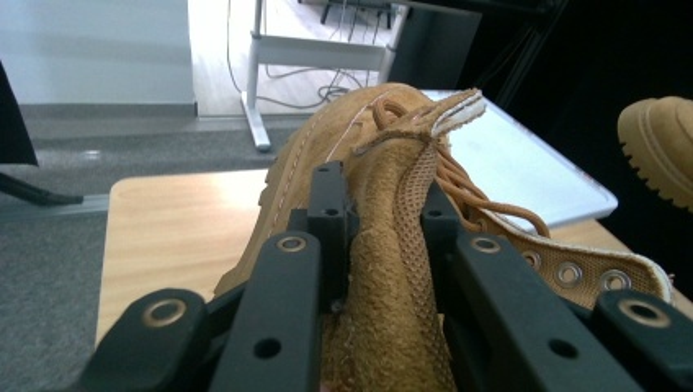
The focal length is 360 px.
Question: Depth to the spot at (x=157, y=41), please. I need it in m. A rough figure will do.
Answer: 1.4 meters

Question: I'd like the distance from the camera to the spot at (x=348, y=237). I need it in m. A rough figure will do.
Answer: 0.1 meters

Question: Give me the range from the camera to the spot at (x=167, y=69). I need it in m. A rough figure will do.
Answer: 1.5 meters

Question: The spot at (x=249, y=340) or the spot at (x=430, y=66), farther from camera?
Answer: the spot at (x=430, y=66)

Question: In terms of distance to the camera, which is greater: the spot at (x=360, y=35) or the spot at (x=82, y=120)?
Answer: the spot at (x=360, y=35)

